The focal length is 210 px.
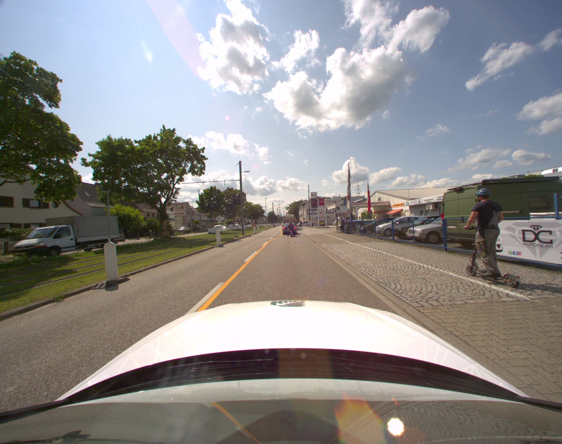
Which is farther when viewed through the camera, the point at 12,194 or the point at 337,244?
the point at 12,194

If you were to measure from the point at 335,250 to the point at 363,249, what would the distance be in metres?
1.32

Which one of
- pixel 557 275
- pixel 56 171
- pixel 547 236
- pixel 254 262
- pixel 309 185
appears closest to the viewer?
pixel 557 275

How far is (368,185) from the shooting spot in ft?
86.8

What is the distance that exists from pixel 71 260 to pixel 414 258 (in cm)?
1759

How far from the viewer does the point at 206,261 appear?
874cm

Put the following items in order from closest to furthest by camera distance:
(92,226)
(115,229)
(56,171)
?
(56,171) → (92,226) → (115,229)

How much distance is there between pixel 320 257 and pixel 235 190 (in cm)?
5473

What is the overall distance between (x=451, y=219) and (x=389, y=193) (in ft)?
138

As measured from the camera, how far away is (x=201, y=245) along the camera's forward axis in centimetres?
1629

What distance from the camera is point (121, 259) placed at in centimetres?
1117

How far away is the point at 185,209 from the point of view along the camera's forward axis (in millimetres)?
68250

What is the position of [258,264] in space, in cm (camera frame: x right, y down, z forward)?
(-96, 157, 757)

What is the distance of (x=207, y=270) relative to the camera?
23.0ft

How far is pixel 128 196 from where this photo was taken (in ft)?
73.1

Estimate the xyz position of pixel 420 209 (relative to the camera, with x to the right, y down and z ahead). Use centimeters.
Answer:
(1576, -129, 2450)

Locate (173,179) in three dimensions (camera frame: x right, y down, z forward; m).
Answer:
(-14.45, -5.26, 27.37)

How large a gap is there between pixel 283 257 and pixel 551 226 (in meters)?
7.68

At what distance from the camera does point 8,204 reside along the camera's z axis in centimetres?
2187

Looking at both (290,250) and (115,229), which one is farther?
(115,229)

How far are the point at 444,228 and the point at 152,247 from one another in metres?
20.2

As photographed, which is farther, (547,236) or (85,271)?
(85,271)

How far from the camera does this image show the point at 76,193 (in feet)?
49.4
